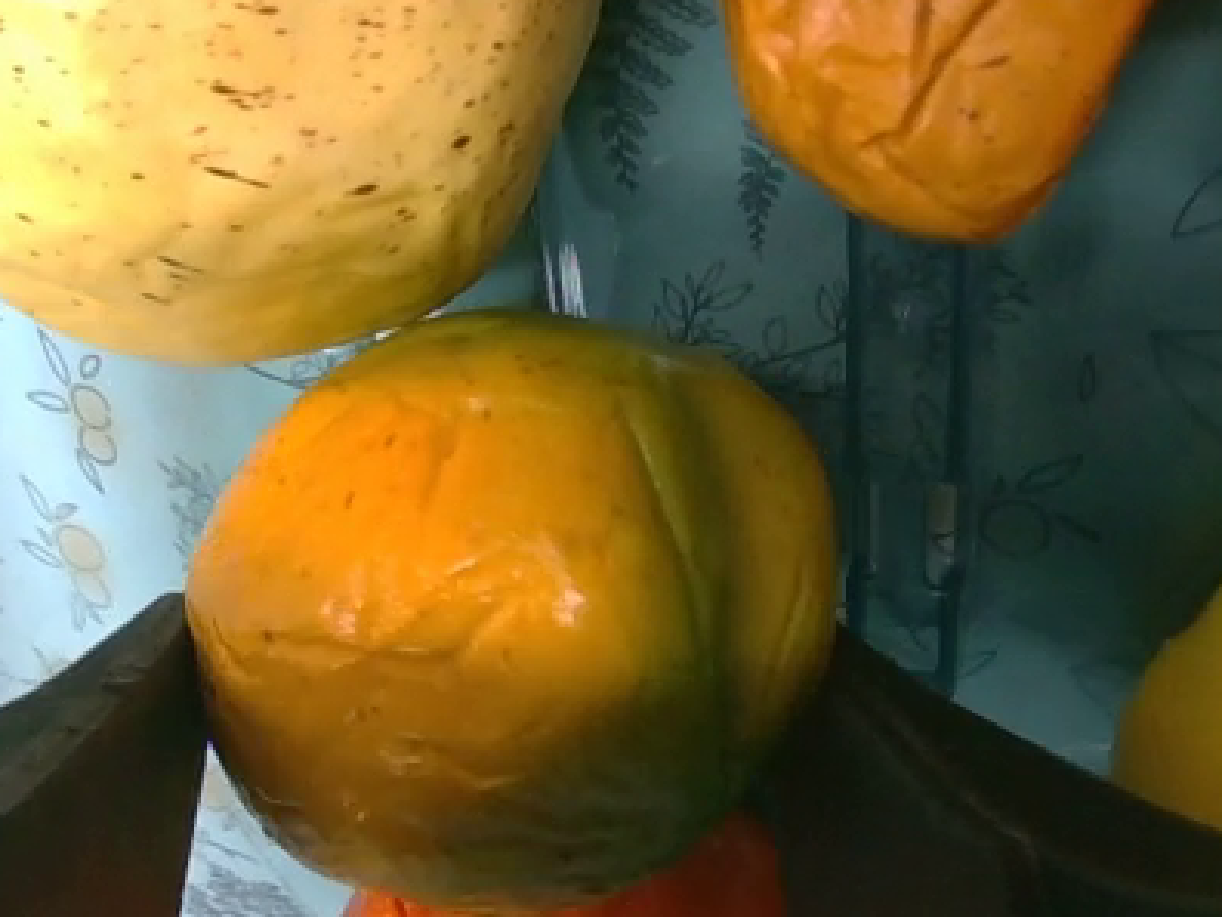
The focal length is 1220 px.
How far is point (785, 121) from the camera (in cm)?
9.9
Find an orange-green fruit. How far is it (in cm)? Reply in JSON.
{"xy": [513, 578], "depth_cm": 10.0}
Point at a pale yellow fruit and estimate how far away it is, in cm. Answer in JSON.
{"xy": [211, 4], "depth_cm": 9.2}
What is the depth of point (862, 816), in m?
0.103
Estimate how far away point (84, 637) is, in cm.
26.0
